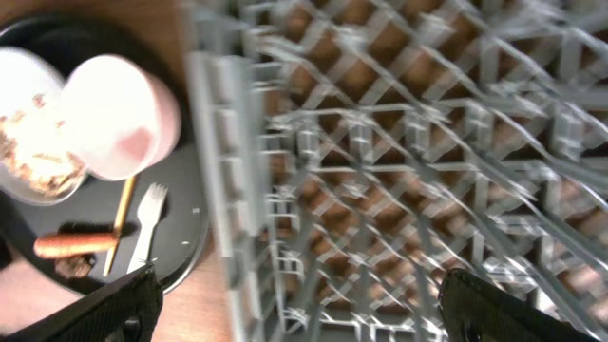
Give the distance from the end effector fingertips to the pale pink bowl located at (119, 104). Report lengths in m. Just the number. 0.343
